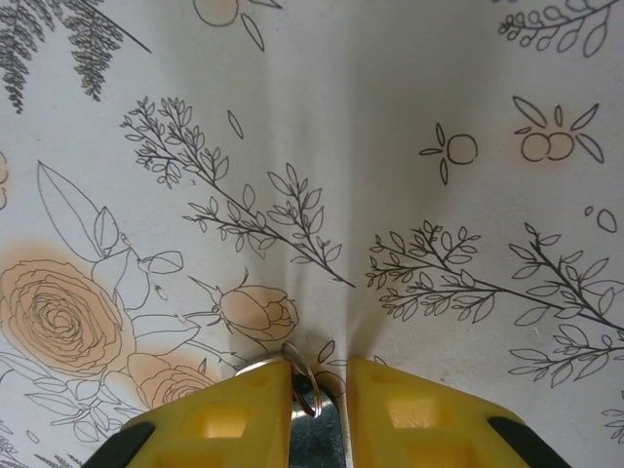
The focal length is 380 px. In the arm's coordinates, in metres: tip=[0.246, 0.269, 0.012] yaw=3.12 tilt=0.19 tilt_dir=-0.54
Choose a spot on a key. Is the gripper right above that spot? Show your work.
Key: at (318, 433)
Going straight down, the gripper lands at: (320, 374)
Error right in the picture ≈ -0.001 m
Error up in the picture ≈ -0.018 m
Picture right, in the arm's axes = (cos(yaw), sin(yaw)) = (cos(3.12), sin(3.12)) = (-1.000, 0.022)
Picture up, in the arm's axes = (-sin(yaw), cos(yaw)) = (-0.022, -1.000)
Move = error right * picture right + error up * picture up = -0.001 * (-1.000, 0.022) + (-0.018) * (-0.022, -1.000) = (0.001, 0.018) m
Goal = tip + move = (0.246, 0.269) + (0.001, 0.018) = (0.247, 0.287) m
Distance to move = sqrt(0.001^2 + 0.018^2) = 0.018 m
Lined up (within 0.02 m)? 0.018 < 0.02, so yes
